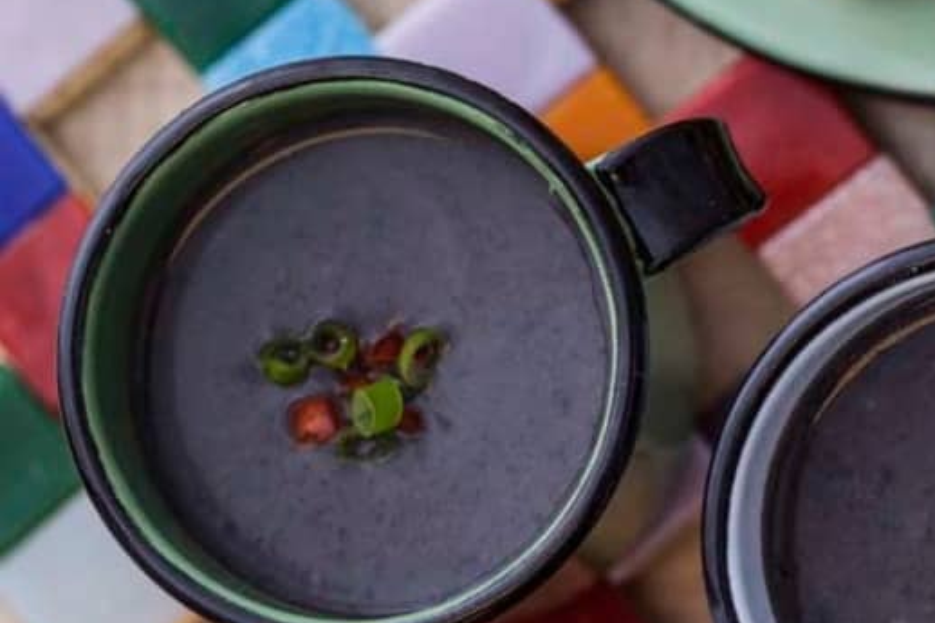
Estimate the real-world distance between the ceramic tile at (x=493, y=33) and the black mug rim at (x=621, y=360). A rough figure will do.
~8 cm.
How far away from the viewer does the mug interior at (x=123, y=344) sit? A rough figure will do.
~45 cm.
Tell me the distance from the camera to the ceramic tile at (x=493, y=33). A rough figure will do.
~49 cm.
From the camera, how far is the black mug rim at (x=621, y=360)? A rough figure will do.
~43 cm.
